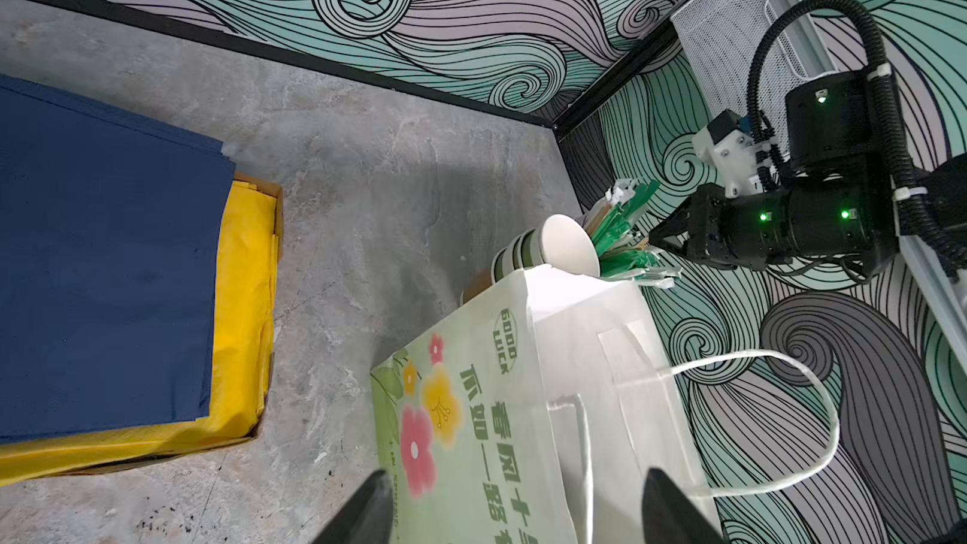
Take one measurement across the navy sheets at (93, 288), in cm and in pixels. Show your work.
Real size ≈ 21.4 cm
Edge pixels: (93, 100), (93, 431)
Apparent size = 431 - 100 = 331 px
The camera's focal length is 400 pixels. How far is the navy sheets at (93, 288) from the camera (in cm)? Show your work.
Depth = focal length · real size / apparent size = 400 · 21.4 / 331 = 25.9 cm
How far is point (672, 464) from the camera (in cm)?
28.1
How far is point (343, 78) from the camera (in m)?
0.542
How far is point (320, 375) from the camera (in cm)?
38.8
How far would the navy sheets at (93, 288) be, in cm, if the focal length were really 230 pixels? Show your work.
Depth = focal length · real size / apparent size = 230 · 21.4 / 331 = 14.9 cm
